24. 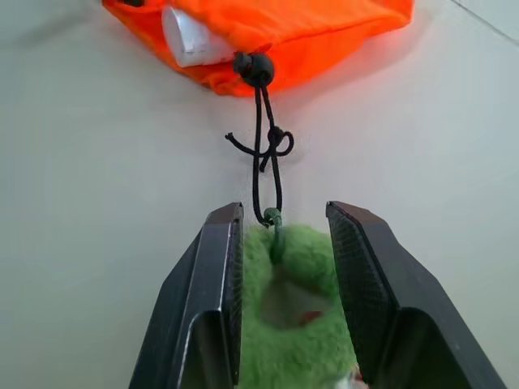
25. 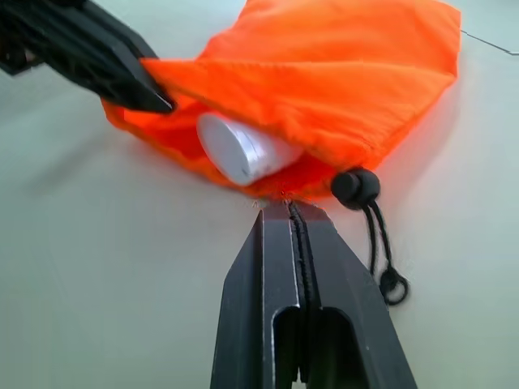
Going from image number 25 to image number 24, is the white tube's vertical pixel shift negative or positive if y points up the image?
Positive

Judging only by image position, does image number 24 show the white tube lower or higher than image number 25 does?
Higher

